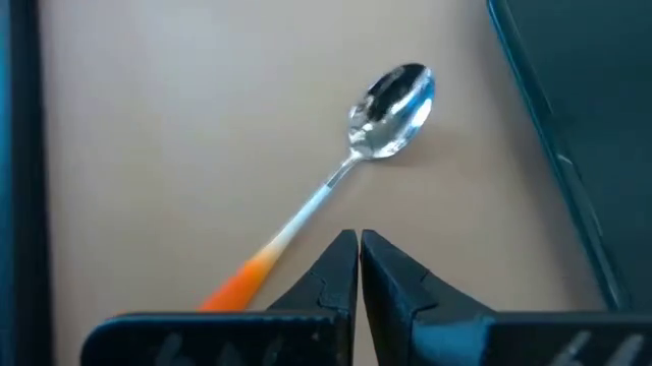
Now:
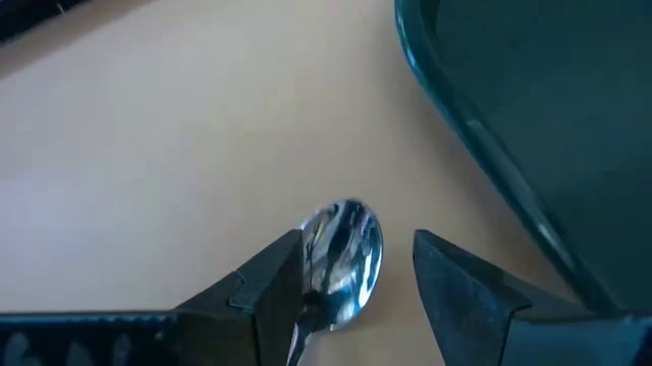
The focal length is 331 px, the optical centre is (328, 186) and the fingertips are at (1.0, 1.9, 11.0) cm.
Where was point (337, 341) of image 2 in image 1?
[378, 171]
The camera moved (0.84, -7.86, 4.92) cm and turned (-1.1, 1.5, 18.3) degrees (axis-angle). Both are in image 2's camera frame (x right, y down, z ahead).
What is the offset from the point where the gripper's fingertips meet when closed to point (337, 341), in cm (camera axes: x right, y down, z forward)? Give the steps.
Same point in image 1: (378, 171)
Lens distortion: small
Without the rotation = (378, 171) rotated by (1.1, -1.5, -18.3) degrees = (361, 151)
Shift in y = 151 - 341 = -190 px
Pixels from centre = 151 - 186 = -35 px
Depth = (focal length · move down - pixels from centre · move ahead) / shift = (331 · (-7.86) - (-35) · 4.92) / (-190) = (-2601.66 - (-172.2)) / (-190) = -2429.46 / (-190) = 12.8 cm
Right of the camera = (x - centre x) · depth / focal length = (337 - 328) · 12.8 / 331 = 0.3 cm
Down from the camera = (y - centre y) · depth / focal length = (341 - 186) · 12.8 / 331 = 6.0 cm
Offset = (right, down, depth) - fingertips = (0.3, 6.0, 12.8) - (1.0, 1.9, 11.0) = (-0.7, 4.1, 1.8) cm
Would the fingertips close on that exact spot? no
